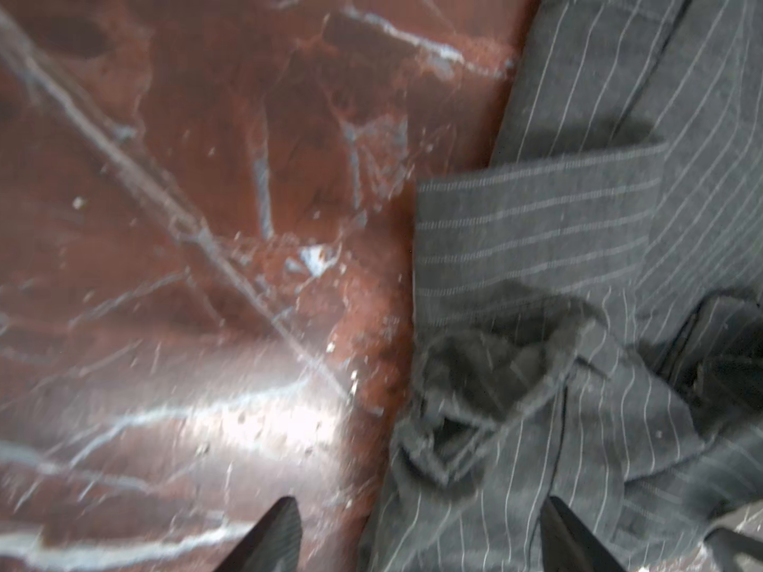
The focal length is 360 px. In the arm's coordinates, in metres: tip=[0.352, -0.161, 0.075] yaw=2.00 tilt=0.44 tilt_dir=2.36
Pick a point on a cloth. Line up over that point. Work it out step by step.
Cloth: pixel (574, 247)
Spot straight below the gripper: (354, 397)
Offset right in the image ≈ 0.085 m
Offset up in the image ≈ 0.058 m
Image right, in the arm's axes = (cos(yaw), sin(yaw)) = (cos(2.00), sin(2.00)) = (-0.416, 0.909)
Image up, in the arm's axes = (-sin(yaw), cos(yaw)) = (-0.909, -0.416)
Move = offset right * image right + offset up * image up = 0.085 * (-0.416, 0.909) + 0.058 * (-0.909, -0.416) = (-0.088, 0.053) m
Target = tip + move = (0.352, -0.161) + (-0.088, 0.053) = (0.264, -0.108) m
Distance to move = sqrt((-0.088)^2 + 0.053^2) = 0.103 m
Lined up before moving (within 0.02 m)? 0.103 >= 0.02, so no
